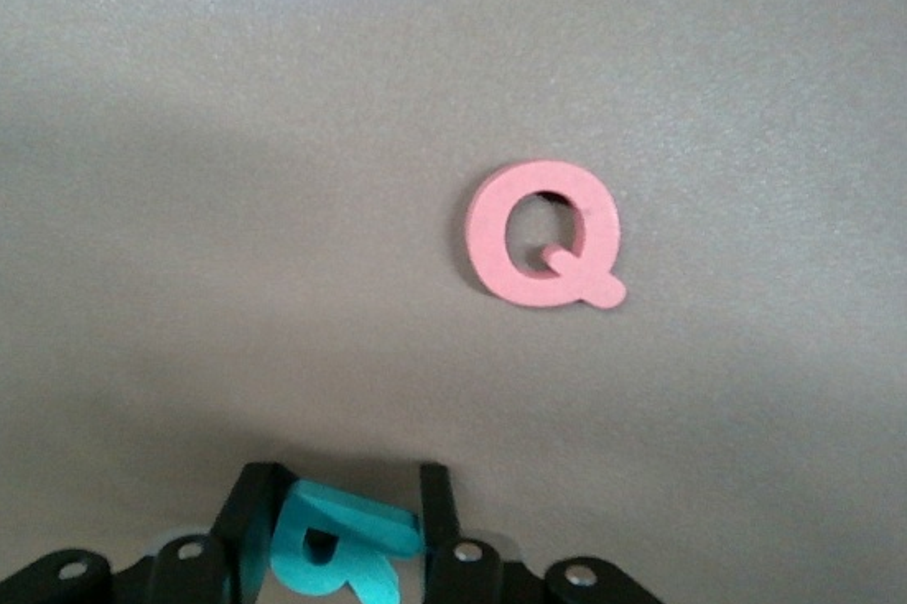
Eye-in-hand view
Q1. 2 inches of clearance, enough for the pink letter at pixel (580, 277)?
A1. yes

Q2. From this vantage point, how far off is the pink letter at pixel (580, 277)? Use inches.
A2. 5.5 inches

